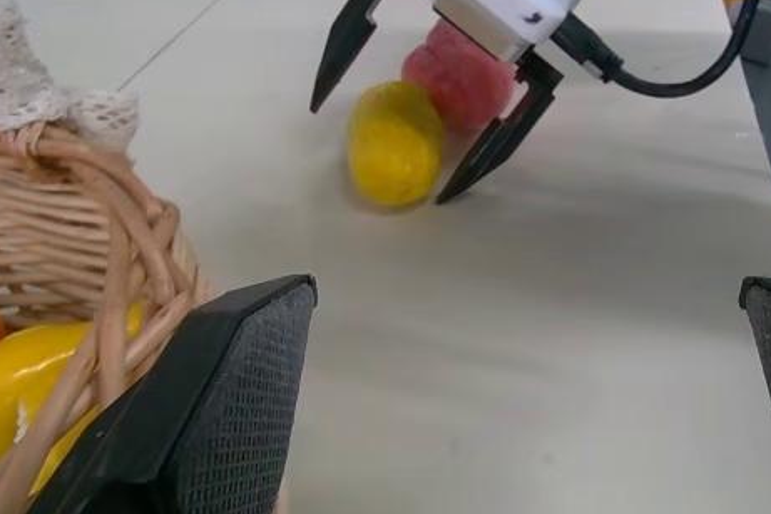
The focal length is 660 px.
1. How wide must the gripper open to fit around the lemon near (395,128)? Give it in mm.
About 43 millimetres
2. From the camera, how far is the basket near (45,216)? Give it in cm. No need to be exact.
About 20 centimetres
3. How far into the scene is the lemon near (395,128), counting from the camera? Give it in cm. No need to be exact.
About 30 centimetres
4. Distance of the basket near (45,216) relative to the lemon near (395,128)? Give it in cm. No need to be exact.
About 15 centimetres
